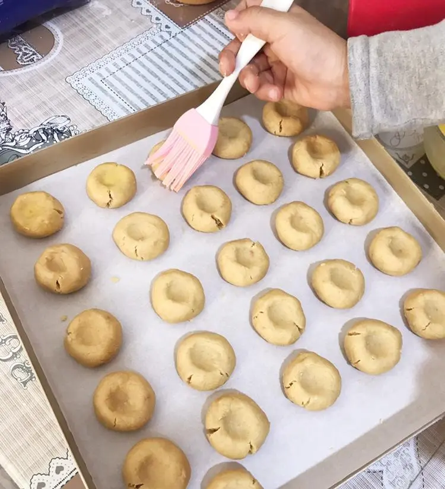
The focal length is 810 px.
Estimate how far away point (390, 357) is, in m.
0.574
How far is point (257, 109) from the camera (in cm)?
67.7
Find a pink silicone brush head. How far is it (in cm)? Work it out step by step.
Position in the image: (184, 150)
Opposite edges: (162, 182), (204, 119)
Size in pixels = sqrt((204 - 162)**2 + (182 - 119)**2) = 76 px
Actual size ~ 5.7 cm
Distance = focal length * actual size / size in pixels = 810 * 5.7 / 76 = 60.8 cm
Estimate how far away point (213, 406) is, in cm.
54.4
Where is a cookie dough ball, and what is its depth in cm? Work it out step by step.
Position in the image: (236, 425)
Opposite edges: (219, 396), (251, 453)
Size in pixels = sqrt((251 - 219)**2 + (453 - 396)**2) = 65 px
Actual size ~ 4.4 cm
Distance = focal length * actual size / size in pixels = 810 * 4.4 / 65 = 54.8 cm
